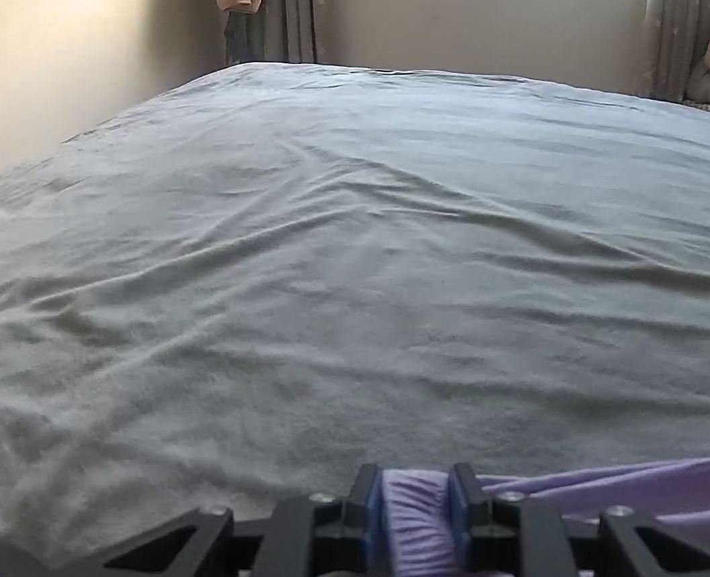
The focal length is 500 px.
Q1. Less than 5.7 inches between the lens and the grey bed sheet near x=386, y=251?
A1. Nope.

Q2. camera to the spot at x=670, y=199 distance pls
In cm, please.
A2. Roughly 40.6 centimeters.

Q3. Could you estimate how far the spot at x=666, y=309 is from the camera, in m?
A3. Roughly 0.242 meters.

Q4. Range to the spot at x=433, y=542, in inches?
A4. Roughly 4.9 inches.

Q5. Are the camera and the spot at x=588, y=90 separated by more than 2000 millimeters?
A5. Nope.

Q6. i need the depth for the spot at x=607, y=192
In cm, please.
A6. Roughly 41.1 centimeters.

